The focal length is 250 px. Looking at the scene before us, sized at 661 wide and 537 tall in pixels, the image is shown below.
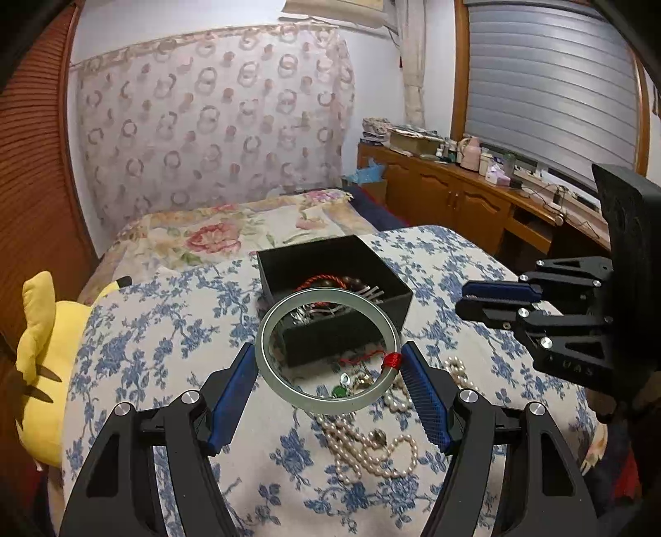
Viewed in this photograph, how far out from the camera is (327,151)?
2.00 meters

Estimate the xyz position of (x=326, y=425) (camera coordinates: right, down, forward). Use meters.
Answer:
(-0.003, 0.115, 0.181)

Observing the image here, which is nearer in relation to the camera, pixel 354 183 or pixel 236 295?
pixel 236 295

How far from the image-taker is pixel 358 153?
7.085 ft

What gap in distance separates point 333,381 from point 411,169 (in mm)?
1778

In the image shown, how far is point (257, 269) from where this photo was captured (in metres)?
0.36

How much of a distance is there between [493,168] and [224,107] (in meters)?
1.91

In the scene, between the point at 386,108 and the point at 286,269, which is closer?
the point at 286,269

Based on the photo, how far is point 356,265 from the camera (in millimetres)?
332

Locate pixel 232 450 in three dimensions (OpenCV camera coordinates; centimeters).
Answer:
(-7.7, 13.4, 15.8)

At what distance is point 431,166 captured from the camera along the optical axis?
57.93 inches

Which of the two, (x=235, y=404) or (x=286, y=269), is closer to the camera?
(x=235, y=404)

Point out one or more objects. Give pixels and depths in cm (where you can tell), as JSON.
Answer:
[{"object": "pale green jade bangle", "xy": [328, 351]}, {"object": "blue-flowered bedspread", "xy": [165, 330], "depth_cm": 25.2}]

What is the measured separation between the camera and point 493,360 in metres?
0.23

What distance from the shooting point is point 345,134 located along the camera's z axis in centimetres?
201.7

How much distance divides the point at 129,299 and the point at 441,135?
2248 mm

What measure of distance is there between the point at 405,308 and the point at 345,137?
223.1 cm

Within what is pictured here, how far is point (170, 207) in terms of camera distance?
1707mm
